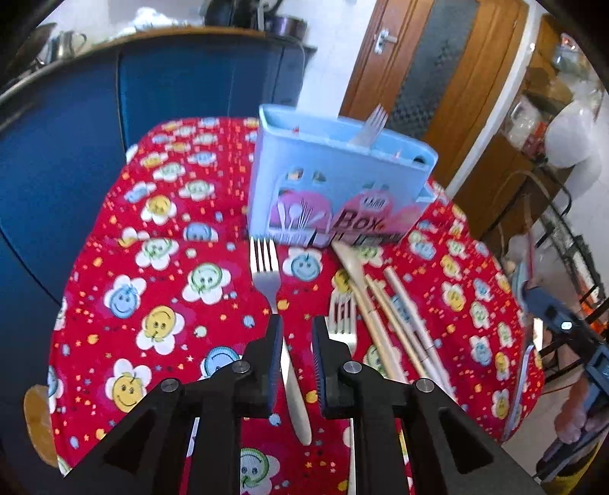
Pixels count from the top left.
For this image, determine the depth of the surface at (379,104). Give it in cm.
112.1 centimeters
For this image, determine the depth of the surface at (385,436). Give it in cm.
4.7 centimeters
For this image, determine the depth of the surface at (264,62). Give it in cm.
73.8 centimeters
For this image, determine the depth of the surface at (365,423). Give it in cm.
5.2 centimeters
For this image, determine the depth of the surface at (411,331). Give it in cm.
18.8 centimeters
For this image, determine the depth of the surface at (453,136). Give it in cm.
107.0 centimeters
